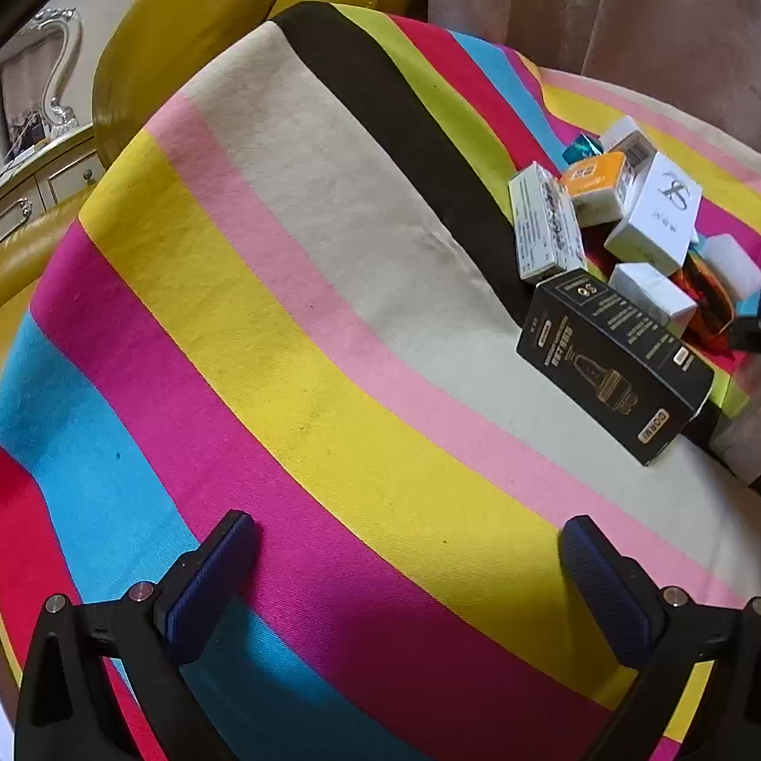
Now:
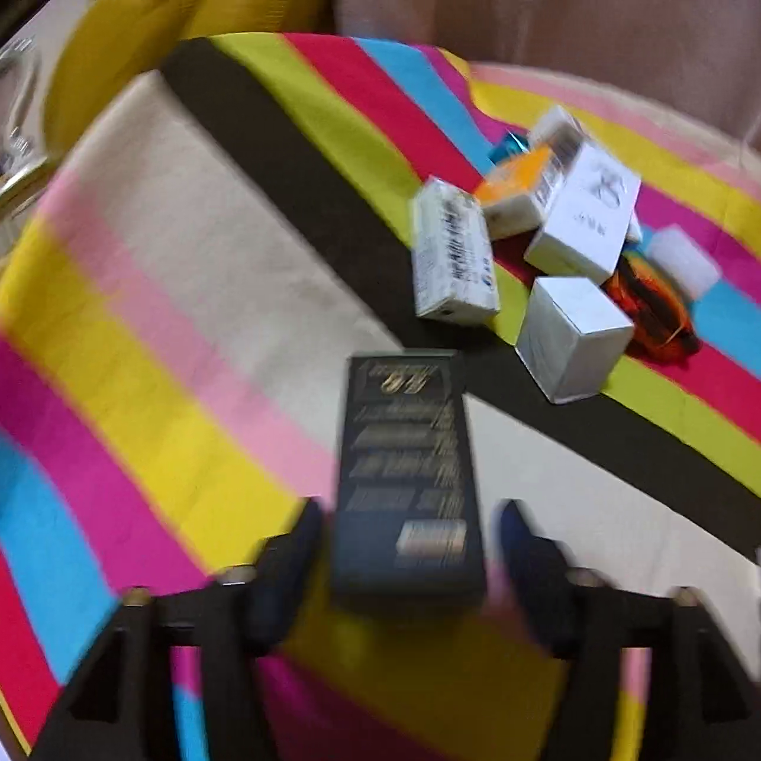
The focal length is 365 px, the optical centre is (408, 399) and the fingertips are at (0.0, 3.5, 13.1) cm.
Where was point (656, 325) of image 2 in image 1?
[712, 316]
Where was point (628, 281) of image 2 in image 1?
[691, 276]
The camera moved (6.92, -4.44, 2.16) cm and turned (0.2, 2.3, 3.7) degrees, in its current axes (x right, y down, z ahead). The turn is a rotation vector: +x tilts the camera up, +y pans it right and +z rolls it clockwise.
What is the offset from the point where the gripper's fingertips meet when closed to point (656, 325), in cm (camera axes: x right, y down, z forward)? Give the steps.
Same point in image 1: (712, 316)
Lens distortion: too large to triangulate
Depth by eye ≈ 17.1 cm
Right of the camera ≈ 14.2 cm
Down from the camera ≈ -4.3 cm
Offset = (right, down, depth) - fingertips = (14.2, -4.3, 17.1) - (0.0, 3.5, 13.1) = (14.2, -7.8, 4.0) cm
Between the fingers? no
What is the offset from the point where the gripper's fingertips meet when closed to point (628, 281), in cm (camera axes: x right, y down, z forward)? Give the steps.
Same point in image 1: (691, 276)
Lens distortion: too large to triangulate
Depth by eye ≈ 16.8 cm
Right of the camera ≈ 12.2 cm
Down from the camera ≈ -6.5 cm
Offset = (right, down, depth) - fingertips = (12.2, -6.5, 16.8) - (0.0, 3.5, 13.1) = (12.2, -10.0, 3.7) cm
Between the fingers? no
